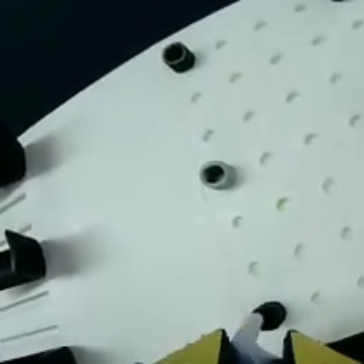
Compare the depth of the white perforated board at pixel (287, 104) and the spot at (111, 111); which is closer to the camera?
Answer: That's the white perforated board at pixel (287, 104).
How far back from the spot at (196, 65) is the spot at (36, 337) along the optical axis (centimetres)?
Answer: 3.2 centimetres.
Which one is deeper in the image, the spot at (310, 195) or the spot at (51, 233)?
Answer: Farther: the spot at (51, 233)
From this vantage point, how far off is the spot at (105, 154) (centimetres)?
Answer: That's 18.6 centimetres.
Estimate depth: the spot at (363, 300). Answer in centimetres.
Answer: Depth: 12.4 centimetres.
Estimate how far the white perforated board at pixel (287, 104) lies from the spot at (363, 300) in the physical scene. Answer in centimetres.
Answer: That's roughly 8.6 centimetres.
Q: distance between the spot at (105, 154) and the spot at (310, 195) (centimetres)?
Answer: 10.3 centimetres
